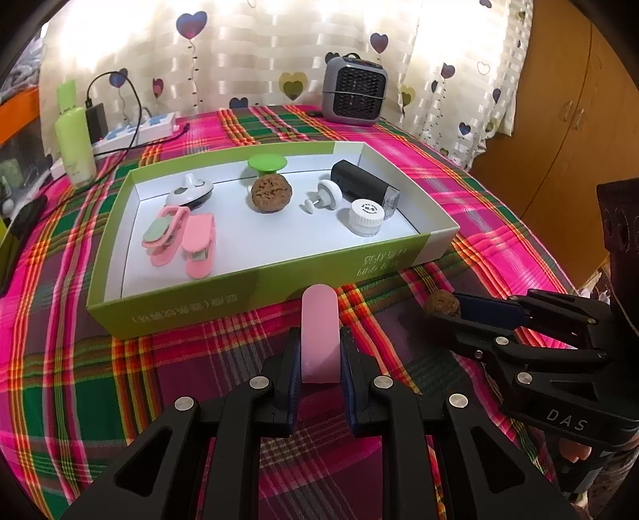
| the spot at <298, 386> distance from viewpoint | 0.088 metres |
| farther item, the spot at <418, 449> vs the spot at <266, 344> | the spot at <266, 344> |
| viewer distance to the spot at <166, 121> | 0.278 metres |
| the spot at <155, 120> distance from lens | 0.281 metres |
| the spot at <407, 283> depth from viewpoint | 0.164 metres |
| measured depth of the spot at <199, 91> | 0.360 metres |
